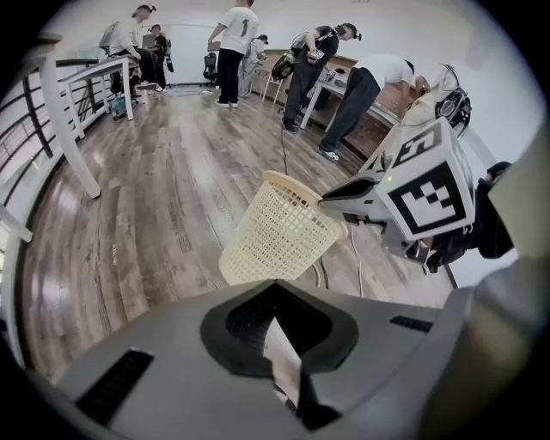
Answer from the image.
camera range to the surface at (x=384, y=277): 22.4 in.
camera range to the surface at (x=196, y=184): 22.2 in.
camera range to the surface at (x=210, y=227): 18.6 in.
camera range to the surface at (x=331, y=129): 43.1 in.
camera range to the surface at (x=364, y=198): 5.4 in.
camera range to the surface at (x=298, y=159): 39.9 in.
